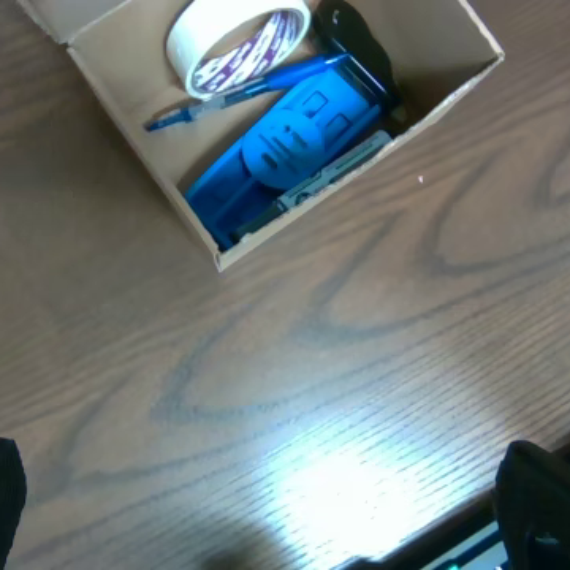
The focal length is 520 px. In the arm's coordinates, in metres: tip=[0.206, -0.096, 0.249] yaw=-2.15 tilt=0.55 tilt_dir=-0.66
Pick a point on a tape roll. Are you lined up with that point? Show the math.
Tape roll: at (236, 65)
Where the gripper would land: (234, 371)
Offset right in the picture ≈ -0.002 m
Offset up in the picture ≈ 0.198 m
Picture right, in the arm's axes = (cos(yaw), sin(yaw)) = (cos(-2.15), sin(-2.15)) = (-0.547, -0.837)
Picture up, in the arm's axes = (-sin(yaw), cos(yaw)) = (0.837, -0.547)
Move = offset right × picture right + offset up × picture up = -0.002 × (-0.547, -0.837) + 0.198 × (0.837, -0.547) = (0.167, -0.107) m
Goal = tip + move = (0.206, -0.096) + (0.167, -0.107) = (0.373, -0.203) m
Distance to move = √(0.167² + (-0.107)²) = 0.198 m
Lined up (within 0.02 m)? 0.198 ≥ 0.02, so no
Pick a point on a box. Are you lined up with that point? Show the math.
Box: at (433, 34)
Where the gripper would land: (234, 371)
Offset right in the picture ≈ 0.114 m
Offset up in the picture ≈ 0.205 m
Picture right, in the arm's axes = (cos(yaw), sin(yaw)) = (cos(-2.15), sin(-2.15)) = (-0.547, -0.837)
Picture up, in the arm's axes = (-sin(yaw), cos(yaw)) = (0.837, -0.547)
Move = offset right × picture right + offset up × picture up = 0.114 × (-0.547, -0.837) + 0.205 × (0.837, -0.547) = (0.109, -0.208) m
Goal = tip + move = (0.206, -0.096) + (0.109, -0.208) = (0.315, -0.304) m
Distance to move = √(0.109² + (-0.208)²) = 0.235 m
Lined up (within 0.02 m)? 0.235 ≥ 0.02, so no
